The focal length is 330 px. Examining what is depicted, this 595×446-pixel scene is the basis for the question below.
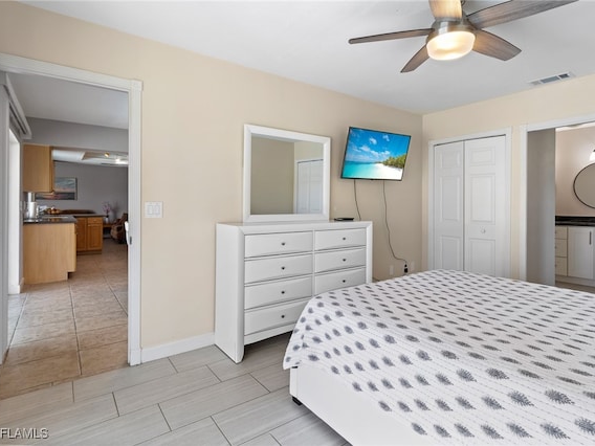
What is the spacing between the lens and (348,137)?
361cm

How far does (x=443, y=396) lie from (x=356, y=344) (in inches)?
18.0

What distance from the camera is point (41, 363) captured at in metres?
2.62

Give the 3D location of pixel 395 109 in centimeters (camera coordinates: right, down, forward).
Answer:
(128, -149, 430)

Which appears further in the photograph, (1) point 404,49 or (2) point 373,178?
(2) point 373,178

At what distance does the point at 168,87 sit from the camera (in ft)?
8.89

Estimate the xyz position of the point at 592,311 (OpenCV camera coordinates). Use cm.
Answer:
(156, 47, 169)

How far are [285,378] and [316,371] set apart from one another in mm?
658

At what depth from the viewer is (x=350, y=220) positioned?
11.7 ft

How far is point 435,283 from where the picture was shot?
2293 millimetres

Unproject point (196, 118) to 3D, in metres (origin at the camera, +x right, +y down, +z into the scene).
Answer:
(-0.85, -0.88, 2.84)

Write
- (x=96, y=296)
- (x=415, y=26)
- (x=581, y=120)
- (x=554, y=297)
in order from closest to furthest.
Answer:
(x=554, y=297) → (x=415, y=26) → (x=581, y=120) → (x=96, y=296)

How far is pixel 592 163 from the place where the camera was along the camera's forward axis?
17.1 ft

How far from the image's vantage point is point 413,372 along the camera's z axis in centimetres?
131

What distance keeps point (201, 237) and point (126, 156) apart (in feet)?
19.9

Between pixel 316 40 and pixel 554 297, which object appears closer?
pixel 554 297

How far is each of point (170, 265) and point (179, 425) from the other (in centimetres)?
123

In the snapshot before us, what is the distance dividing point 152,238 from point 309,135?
5.97 ft

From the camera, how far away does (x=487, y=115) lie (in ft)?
12.9

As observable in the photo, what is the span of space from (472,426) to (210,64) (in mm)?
3039

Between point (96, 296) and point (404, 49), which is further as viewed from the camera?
point (96, 296)

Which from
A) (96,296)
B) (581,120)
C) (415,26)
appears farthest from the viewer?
(96,296)

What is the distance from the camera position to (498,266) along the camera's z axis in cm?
387
